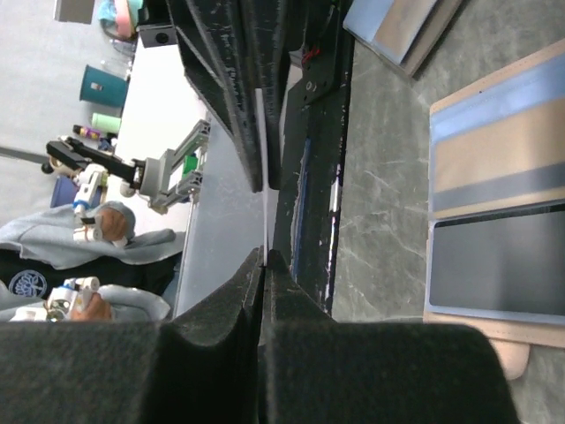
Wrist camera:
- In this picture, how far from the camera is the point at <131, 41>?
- 2853 mm
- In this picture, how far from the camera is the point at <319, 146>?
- 421 mm
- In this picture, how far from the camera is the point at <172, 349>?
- 37 mm
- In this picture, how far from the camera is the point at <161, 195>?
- 1073 mm
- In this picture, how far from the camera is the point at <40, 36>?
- 2496 mm
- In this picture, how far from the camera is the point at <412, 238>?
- 278 mm
